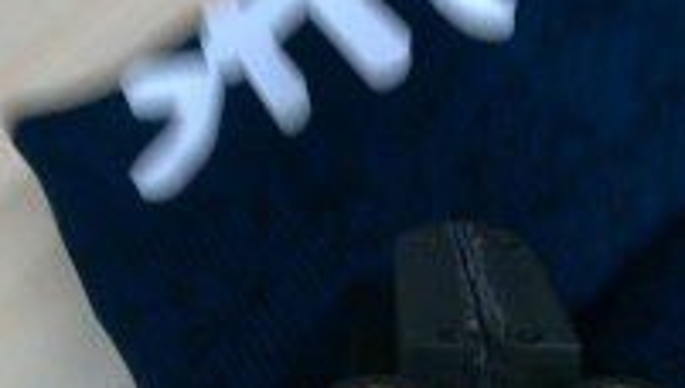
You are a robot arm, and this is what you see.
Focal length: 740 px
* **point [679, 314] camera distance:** 0.095 m
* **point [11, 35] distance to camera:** 0.215 m
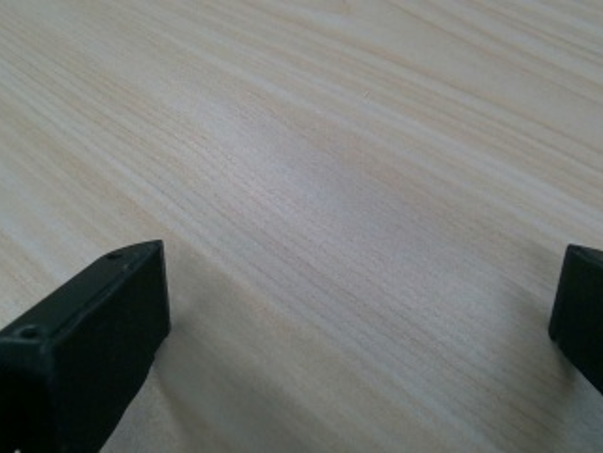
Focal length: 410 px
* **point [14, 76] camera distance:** 0.144 m
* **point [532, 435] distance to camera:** 0.088 m
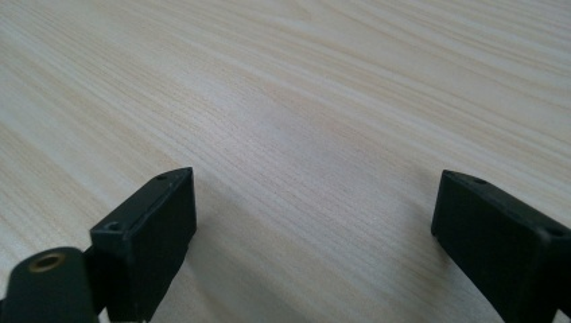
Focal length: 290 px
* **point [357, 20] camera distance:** 0.156 m
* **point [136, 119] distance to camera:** 0.127 m
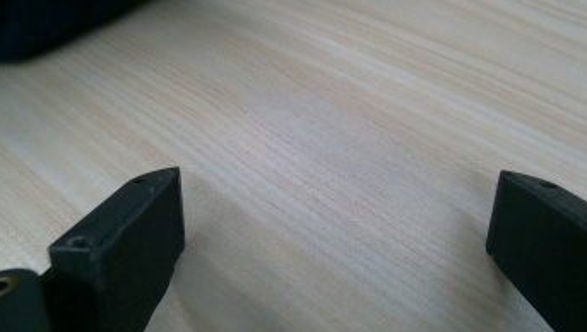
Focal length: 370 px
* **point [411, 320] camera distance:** 0.096 m
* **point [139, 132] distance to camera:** 0.123 m
